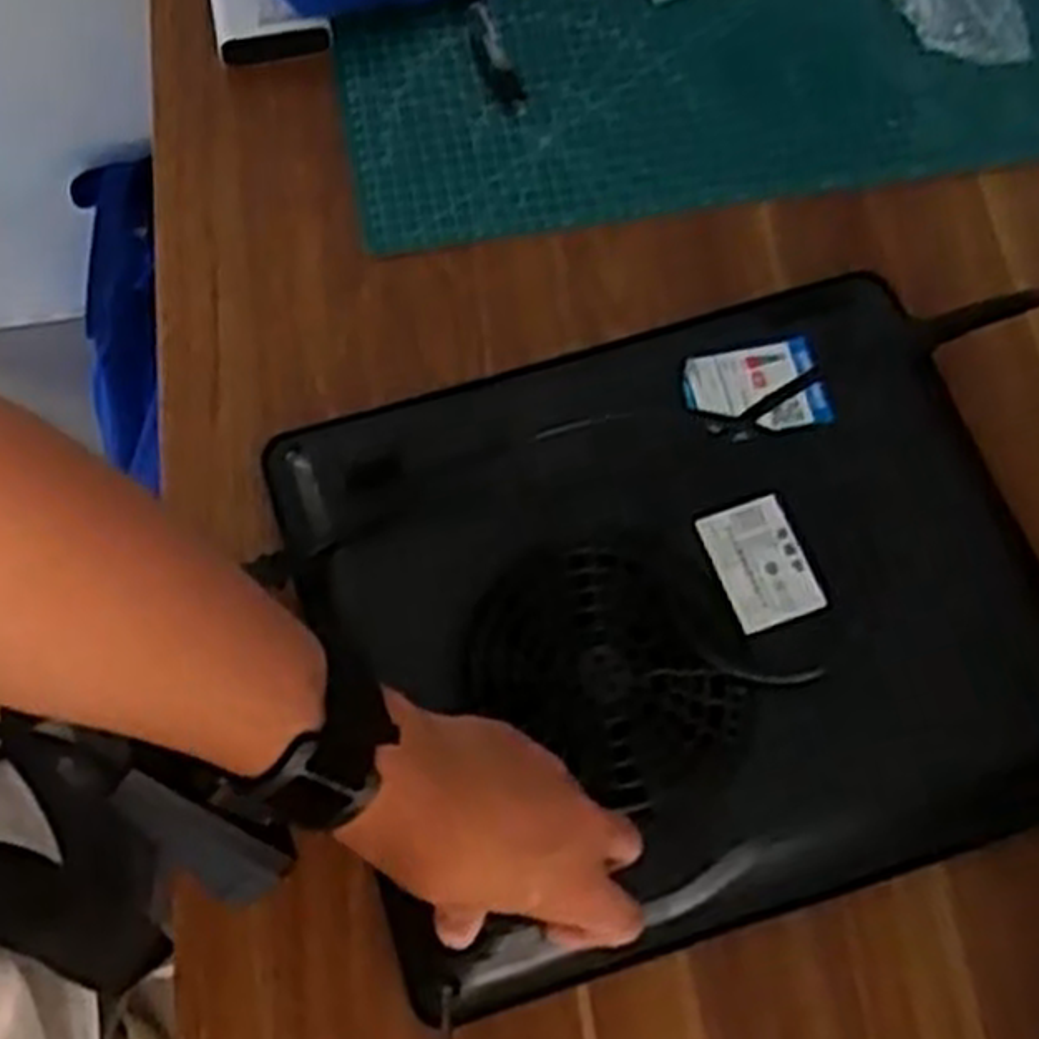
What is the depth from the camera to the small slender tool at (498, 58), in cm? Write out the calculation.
Edge pixels: (469, 7), (517, 113)
Physical size parallel to the image plane ≈ 6.9 cm
Size in pixels = √((517 - 469)² + (113 - 7)²) = 116 px
Focal length ≈ 1250 px
Distance = focal length · physical size / size in pixels = 1250 · 6.9 / 116 = 74.4 cm
